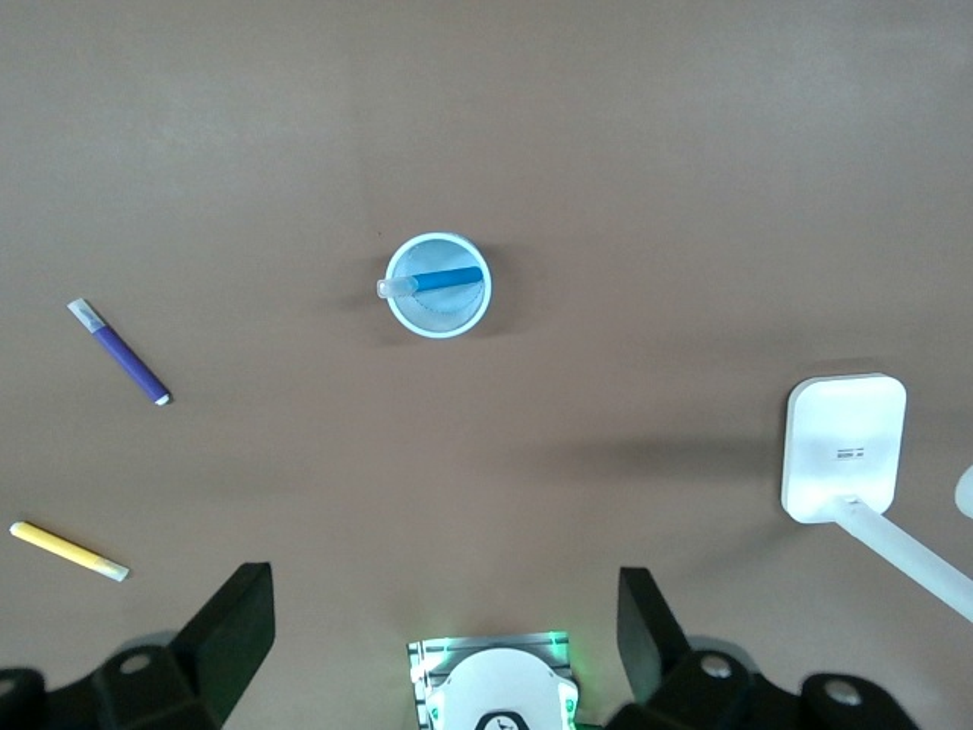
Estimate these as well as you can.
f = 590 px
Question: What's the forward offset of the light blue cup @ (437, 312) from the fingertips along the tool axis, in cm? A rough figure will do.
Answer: Around 43 cm to go.

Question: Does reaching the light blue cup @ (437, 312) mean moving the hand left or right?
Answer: Left, that's it.

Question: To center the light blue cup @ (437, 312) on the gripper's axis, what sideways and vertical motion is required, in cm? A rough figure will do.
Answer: Shift 4 cm left and 6 cm up.

